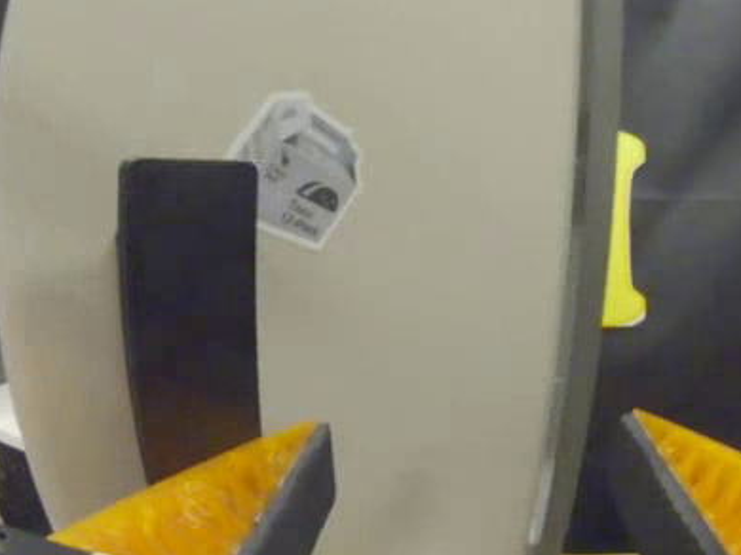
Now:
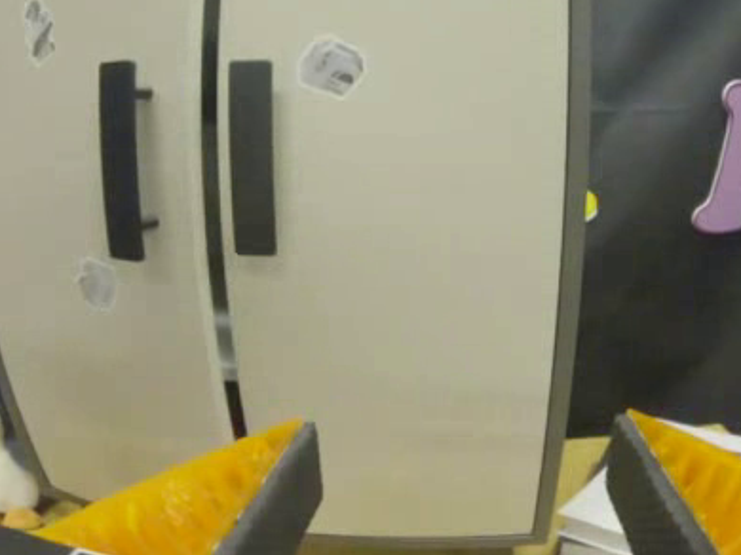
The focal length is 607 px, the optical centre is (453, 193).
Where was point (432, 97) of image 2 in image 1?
[404, 236]
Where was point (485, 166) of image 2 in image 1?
[480, 336]
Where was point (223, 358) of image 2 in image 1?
hidden
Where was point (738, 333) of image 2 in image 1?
out of view
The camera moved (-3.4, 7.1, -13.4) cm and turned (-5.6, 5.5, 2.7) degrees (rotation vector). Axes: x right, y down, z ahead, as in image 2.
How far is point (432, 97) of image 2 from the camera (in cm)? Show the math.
Same point in image 1: (404, 236)
Lens distortion: too large to triangulate
Depth ≈ 40.7 cm
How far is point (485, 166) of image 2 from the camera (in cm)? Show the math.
Same point in image 1: (480, 336)
Lens distortion: too large to triangulate
Depth ≈ 42.2 cm
